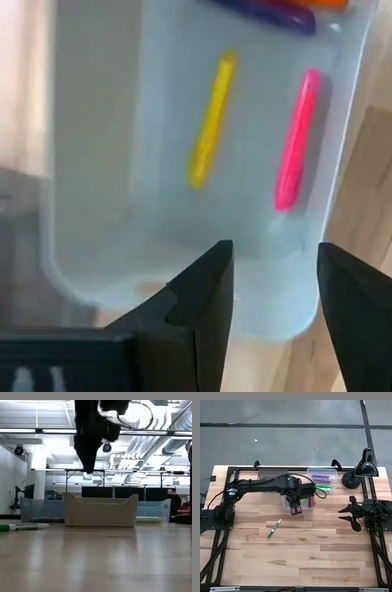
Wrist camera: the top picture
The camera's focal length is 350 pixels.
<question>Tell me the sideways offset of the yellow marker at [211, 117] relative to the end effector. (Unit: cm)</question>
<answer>Left: 3.5 cm</answer>
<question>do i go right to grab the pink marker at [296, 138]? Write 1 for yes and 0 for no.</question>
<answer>1</answer>
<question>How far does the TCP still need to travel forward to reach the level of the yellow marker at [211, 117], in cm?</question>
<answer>Approximately 12.9 cm</answer>
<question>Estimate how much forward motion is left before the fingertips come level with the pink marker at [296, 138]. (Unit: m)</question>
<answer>Approximately 0.122 m</answer>
